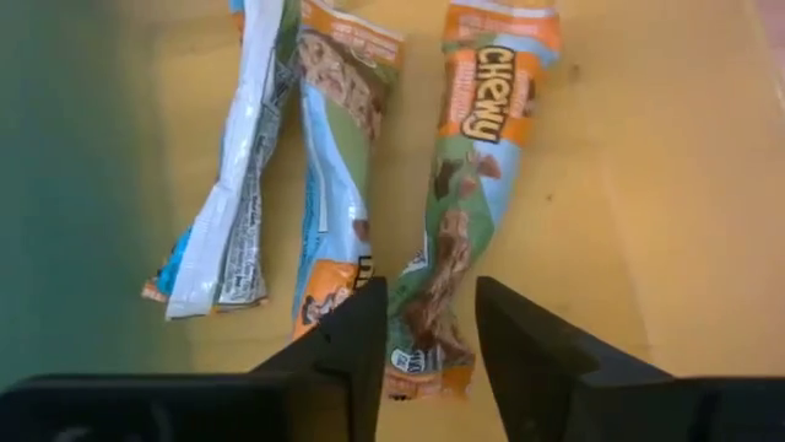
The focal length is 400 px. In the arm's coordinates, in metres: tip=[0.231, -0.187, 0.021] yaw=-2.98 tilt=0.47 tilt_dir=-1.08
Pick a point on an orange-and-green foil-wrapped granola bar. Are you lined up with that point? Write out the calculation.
Orange-and-green foil-wrapped granola bar: pixel (466, 209)
Where the gripper would land: (433, 291)
Gap right in the picture ≈ 0.009 m
Gap up in the picture ≈ 0.023 m
Picture right, in the arm's axes = (cos(yaw), sin(yaw)) = (cos(-2.98), sin(-2.98)) = (-0.987, -0.161)
Picture up, in the arm's axes = (-sin(yaw), cos(yaw)) = (0.161, -0.987)
Move = gap right × picture right + gap up × picture up = 0.009 × (-0.987, -0.161) + 0.023 × (0.161, -0.987) = (-0.005, -0.024) m
Goal = tip + move = (0.231, -0.187) + (-0.005, -0.024) = (0.226, -0.211) m
Length of the move = √((-0.005)² + (-0.024)²) = 0.025 m
Lined up (within 0.02 m)? 0.025 ≥ 0.02, so no
